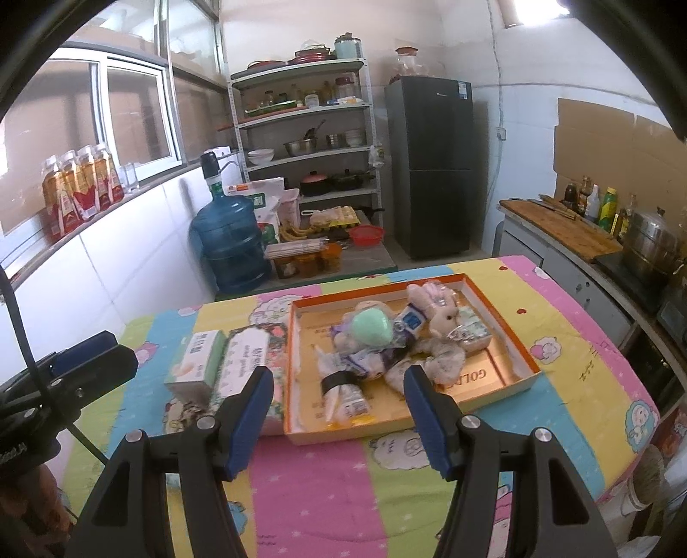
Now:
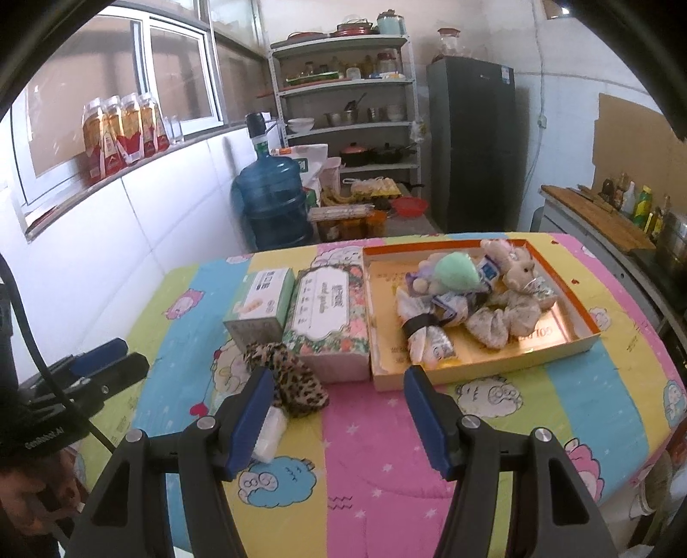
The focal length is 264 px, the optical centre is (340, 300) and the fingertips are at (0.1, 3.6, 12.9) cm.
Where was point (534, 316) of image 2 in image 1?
[457, 365]
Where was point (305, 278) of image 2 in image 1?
[233, 340]
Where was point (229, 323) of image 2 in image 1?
[169, 385]
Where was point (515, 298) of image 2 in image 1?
[439, 347]
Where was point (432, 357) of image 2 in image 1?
[343, 415]
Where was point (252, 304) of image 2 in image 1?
[186, 368]
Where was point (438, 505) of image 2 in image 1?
[351, 547]
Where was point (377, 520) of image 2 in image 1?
[297, 555]
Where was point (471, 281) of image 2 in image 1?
[383, 339]
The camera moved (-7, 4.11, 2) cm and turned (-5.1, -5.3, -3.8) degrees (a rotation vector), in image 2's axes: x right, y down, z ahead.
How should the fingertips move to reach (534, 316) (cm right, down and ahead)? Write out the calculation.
In image 1: (457, 365)
Lens distortion: too large to triangulate
Depth by eye: about 23.9 cm
Right of the camera: about 21.9 cm
Down from the camera: about 1.8 cm
Offset = (right, down, depth) - fingertips = (21.9, 1.8, 23.9) - (0.1, 3.6, 12.9) = (21.8, -1.8, 11.0) cm
Between the fingers? no
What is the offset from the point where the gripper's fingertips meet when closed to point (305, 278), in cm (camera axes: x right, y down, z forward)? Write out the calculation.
In image 1: (233, 340)
Lens distortion: too large to triangulate
Depth by eye: about 31.9 cm
Right of the camera = (x - centre x) * depth / focal length = (305 - 340) * 31.9 / 264 = -4.2 cm
Down from the camera = (y - centre y) * depth / focal length = (278 - 300) * 31.9 / 264 = -2.7 cm
Offset = (right, down, depth) - fingertips = (-4.2, -2.7, 31.9) - (0.1, 3.6, 12.9) = (-4.3, -6.3, 19.0) cm
Between the fingers? no
